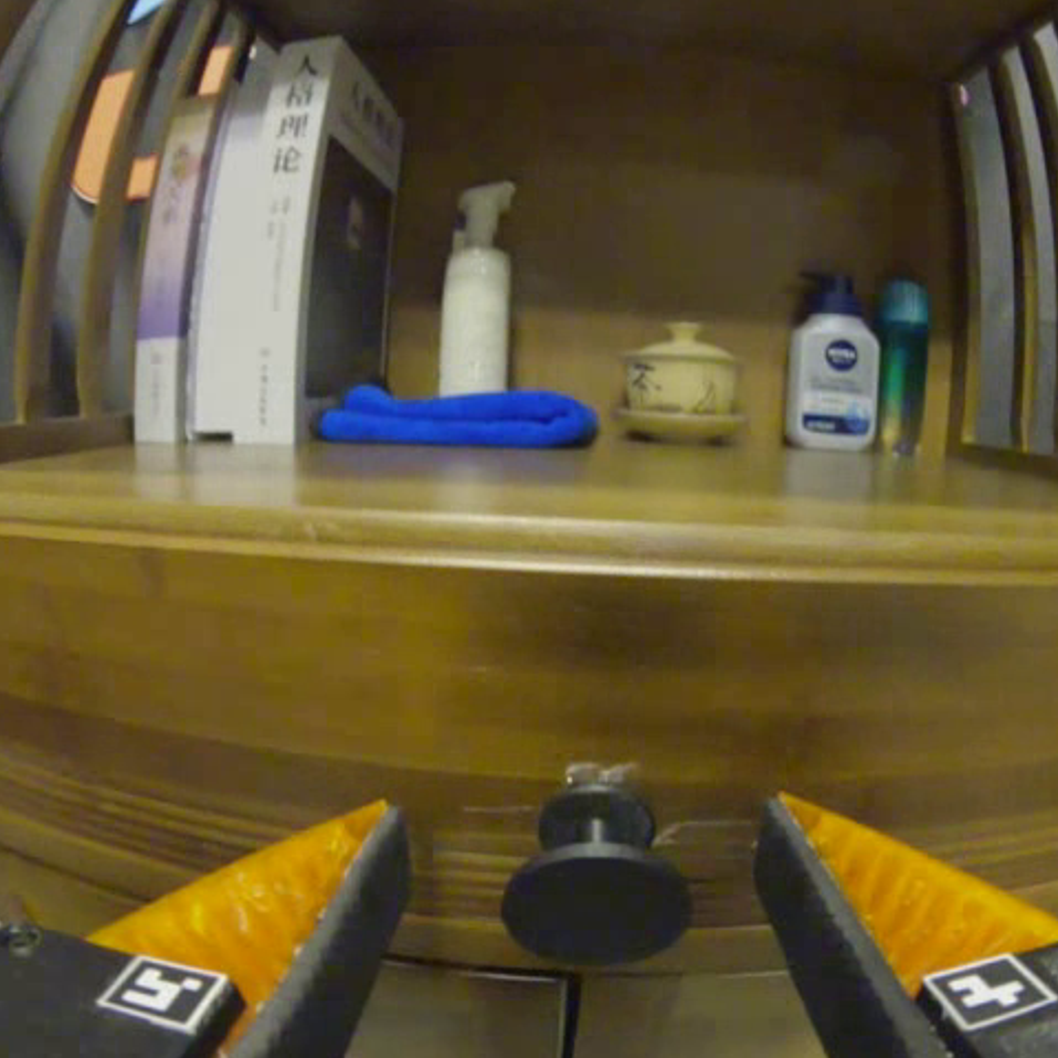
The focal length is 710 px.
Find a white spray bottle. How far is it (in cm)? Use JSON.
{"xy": [480, 299], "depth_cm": 42.6}
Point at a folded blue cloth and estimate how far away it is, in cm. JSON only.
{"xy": [458, 418], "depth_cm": 34.3}
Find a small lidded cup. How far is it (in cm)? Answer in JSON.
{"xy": [683, 381], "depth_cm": 40.5}
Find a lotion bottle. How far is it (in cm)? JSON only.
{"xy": [833, 372], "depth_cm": 44.4}
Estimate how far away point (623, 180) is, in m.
0.449
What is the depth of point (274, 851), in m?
0.115
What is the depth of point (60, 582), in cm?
14.6
